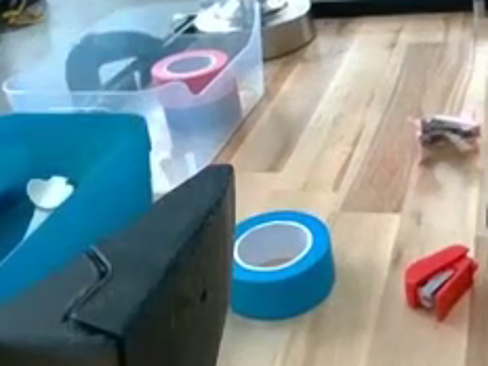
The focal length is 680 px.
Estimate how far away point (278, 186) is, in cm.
47.8
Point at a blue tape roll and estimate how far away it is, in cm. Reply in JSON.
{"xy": [282, 240], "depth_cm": 37.9}
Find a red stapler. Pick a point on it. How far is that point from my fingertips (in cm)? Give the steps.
Where the fingertips would meet: at (367, 212), depth ≈ 11.0 cm
Red stapler: at (440, 274), depth ≈ 35.0 cm
Ahead = object depth - fingertip depth = 35.0 - 11.0 = 24.0 cm
Right of the fingertips ≈ 6.0 cm
Down from the fingertips ≈ 7.4 cm
Distance = √(ahead² + right² + down²) = √(24.0² + 6.0² + 7.4²) = 25.8 cm
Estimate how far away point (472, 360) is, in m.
0.313
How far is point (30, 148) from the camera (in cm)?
47.7
